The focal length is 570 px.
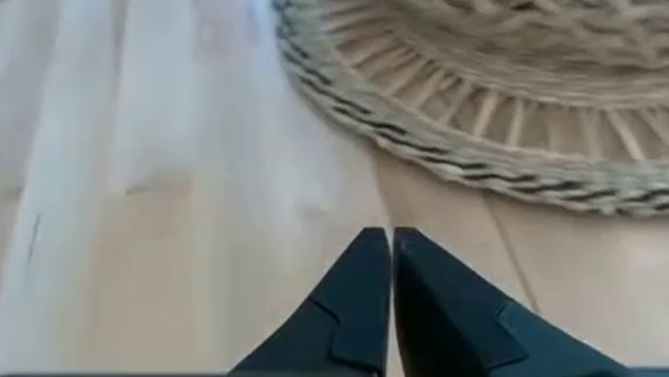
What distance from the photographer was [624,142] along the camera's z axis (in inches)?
9.69

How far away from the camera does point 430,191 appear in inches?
10.12

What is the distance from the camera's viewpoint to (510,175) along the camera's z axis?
0.245 meters

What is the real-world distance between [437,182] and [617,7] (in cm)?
10.3

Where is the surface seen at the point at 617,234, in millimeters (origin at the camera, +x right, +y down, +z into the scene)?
(115, 19, 229)

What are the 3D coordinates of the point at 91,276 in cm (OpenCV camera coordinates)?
(-10.9, 3.9, 25.9)

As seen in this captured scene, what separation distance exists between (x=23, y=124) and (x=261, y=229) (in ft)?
0.563

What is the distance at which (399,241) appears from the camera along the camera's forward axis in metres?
0.100

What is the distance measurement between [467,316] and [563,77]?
0.229 metres

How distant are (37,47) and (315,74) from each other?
7.90 inches

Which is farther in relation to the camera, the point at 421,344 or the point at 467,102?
the point at 467,102

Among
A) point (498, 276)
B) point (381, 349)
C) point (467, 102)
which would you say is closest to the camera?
point (381, 349)

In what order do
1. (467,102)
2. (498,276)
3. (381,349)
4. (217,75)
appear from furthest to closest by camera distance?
1. (217,75)
2. (467,102)
3. (498,276)
4. (381,349)

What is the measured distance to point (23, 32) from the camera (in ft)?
1.275

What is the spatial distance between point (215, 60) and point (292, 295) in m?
0.168

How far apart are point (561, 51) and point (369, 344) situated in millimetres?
233

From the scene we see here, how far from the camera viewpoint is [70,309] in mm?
250

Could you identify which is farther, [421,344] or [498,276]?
[498,276]

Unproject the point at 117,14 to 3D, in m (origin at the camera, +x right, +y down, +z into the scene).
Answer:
(-0.147, -0.118, 0.384)

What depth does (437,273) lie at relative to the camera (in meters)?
0.085

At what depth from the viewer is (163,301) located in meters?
0.245

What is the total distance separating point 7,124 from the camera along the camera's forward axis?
0.332 metres
